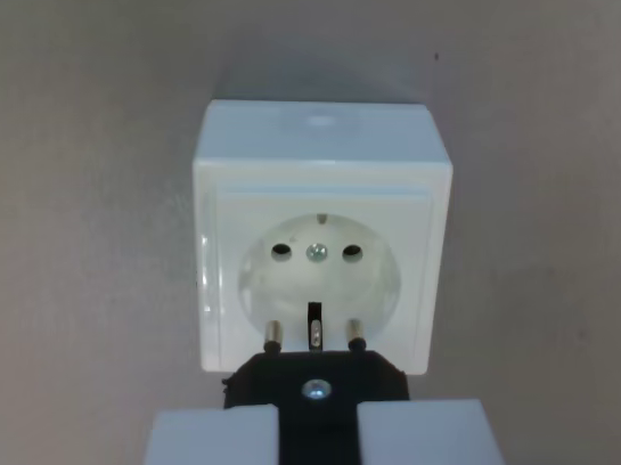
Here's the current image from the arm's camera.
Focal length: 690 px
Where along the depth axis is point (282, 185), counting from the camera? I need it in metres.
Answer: 0.155
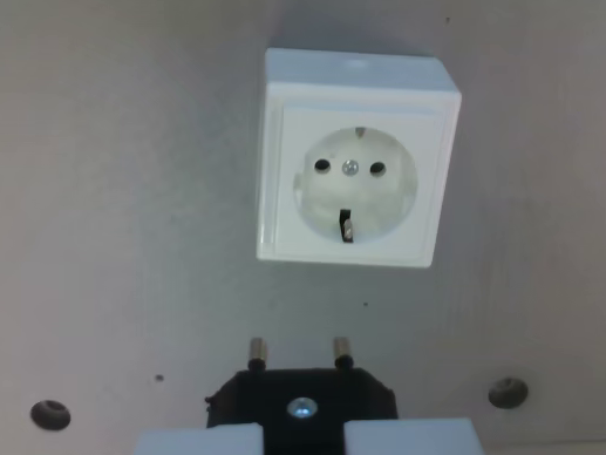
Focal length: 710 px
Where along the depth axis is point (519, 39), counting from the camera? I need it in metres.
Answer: 0.262
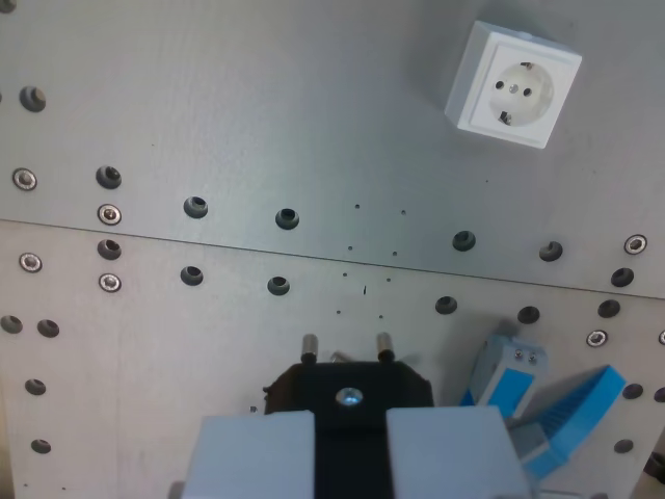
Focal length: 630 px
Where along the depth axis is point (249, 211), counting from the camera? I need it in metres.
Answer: 0.484
